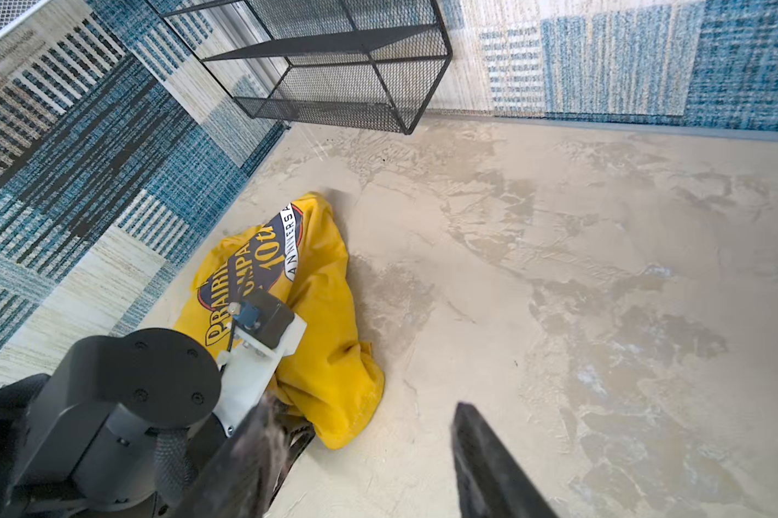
Is the gripper currently to the right of the yellow cloth at (320,304), so that it must move left? Write 1 for yes and 0 for no. Don't guess: give 'NOT_FOUND' if it isn't shown. 1
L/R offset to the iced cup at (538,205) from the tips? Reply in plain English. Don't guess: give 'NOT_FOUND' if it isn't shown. NOT_FOUND
